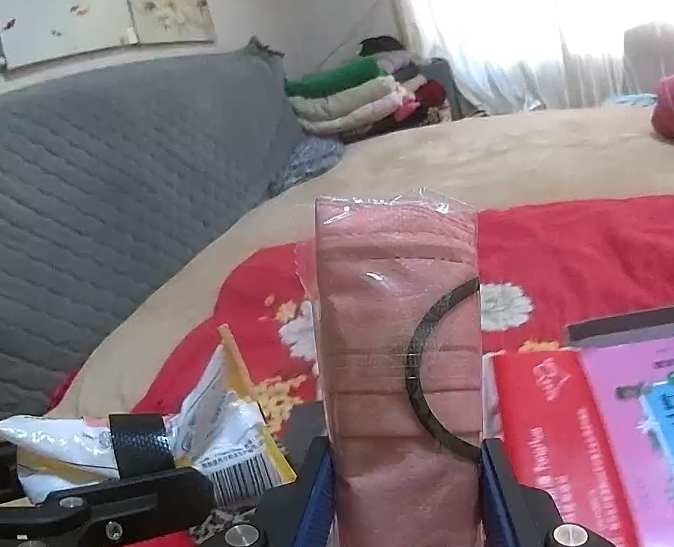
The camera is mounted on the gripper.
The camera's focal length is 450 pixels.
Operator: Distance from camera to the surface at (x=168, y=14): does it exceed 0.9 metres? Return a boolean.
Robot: true
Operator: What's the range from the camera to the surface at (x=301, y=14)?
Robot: around 2.6 metres
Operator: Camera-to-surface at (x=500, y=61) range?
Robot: around 2.4 metres
